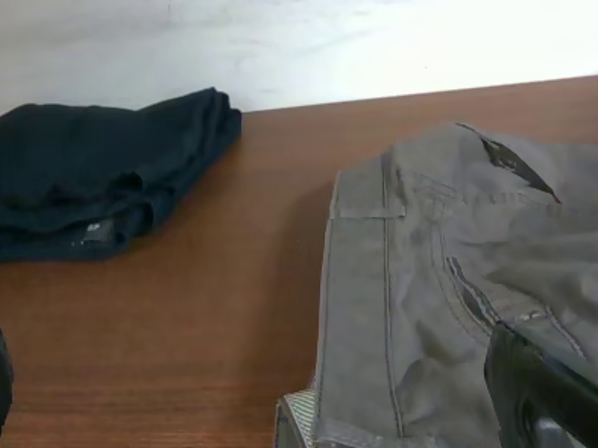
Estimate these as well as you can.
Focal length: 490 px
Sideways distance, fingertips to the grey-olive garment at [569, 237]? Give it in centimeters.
Right by 22 cm.
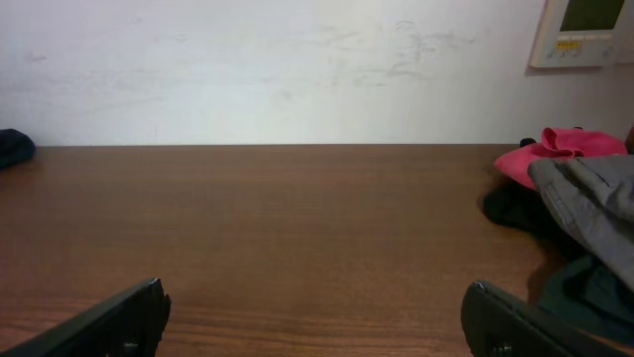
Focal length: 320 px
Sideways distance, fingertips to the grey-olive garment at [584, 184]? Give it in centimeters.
Right by 29 cm.
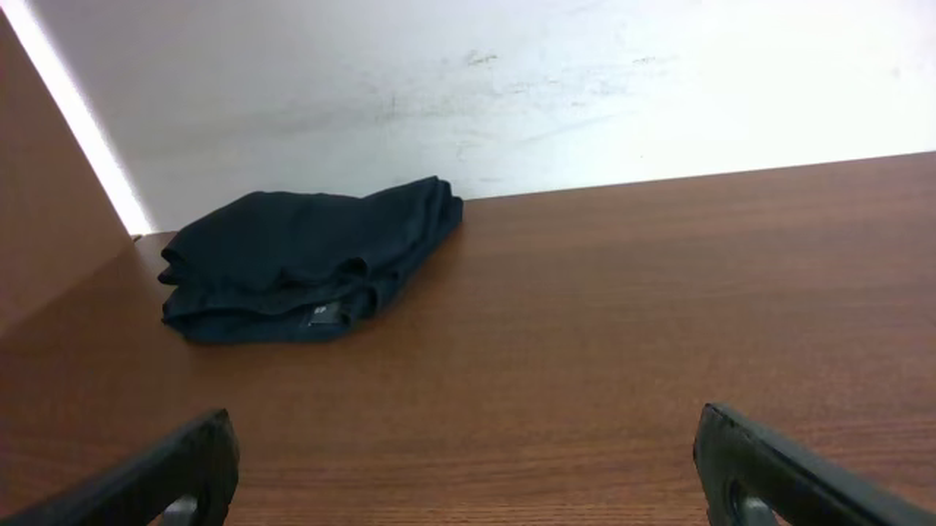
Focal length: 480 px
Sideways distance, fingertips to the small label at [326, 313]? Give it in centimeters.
Left by 13 cm.
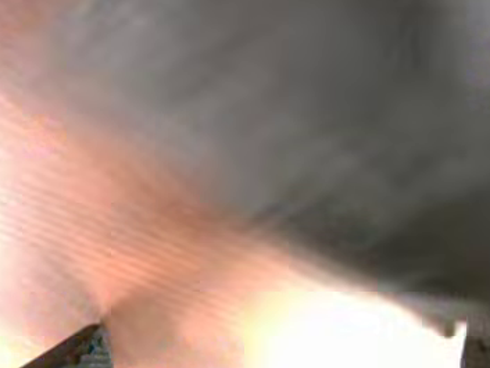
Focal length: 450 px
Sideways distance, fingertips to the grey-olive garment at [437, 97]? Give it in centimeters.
Right by 3 cm.
